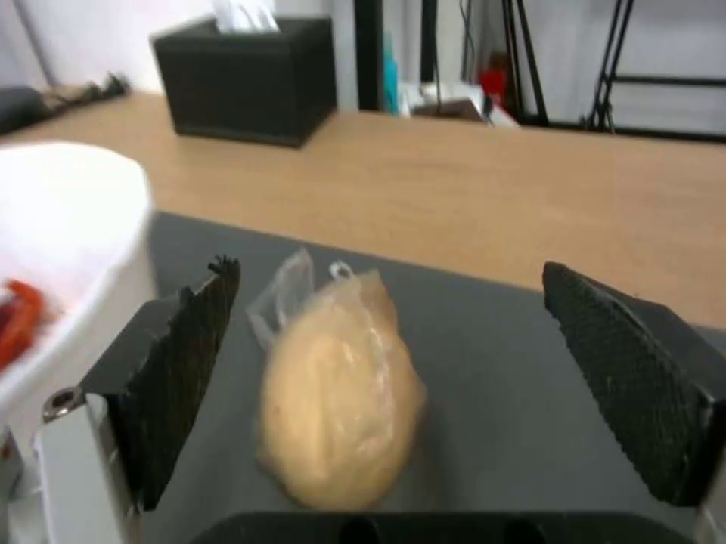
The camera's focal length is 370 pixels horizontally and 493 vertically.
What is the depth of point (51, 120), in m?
0.54
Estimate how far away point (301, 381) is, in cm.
14.8
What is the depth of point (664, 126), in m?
2.22
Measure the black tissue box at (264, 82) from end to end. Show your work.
Actual size ≈ 22.0 cm
Endpoints: (164, 87), (334, 80)
Size in the image = √((334 − 164)² + (87 − 80)²) = 170 px
